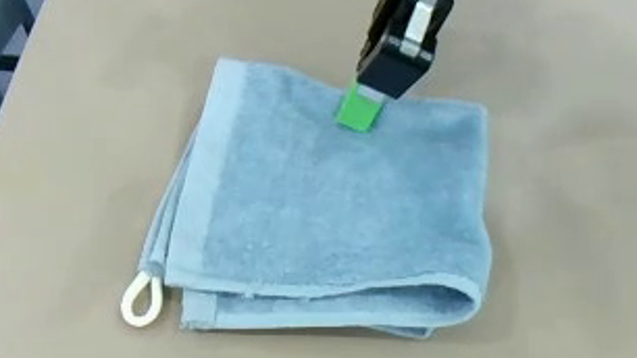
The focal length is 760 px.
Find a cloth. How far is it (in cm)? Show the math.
Location: (298, 219)
Edge pixels: (172, 185), (487, 246)
Size in the image = sqrt((487 - 172)^2 + (246 - 185)^2) = 321 px
Real size: about 19.1 cm
Distance = focal length * real size / size in the image = 760 * 19.1 / 321 = 45.2 cm
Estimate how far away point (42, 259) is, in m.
0.41
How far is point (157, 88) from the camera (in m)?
0.49
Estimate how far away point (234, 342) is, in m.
0.40
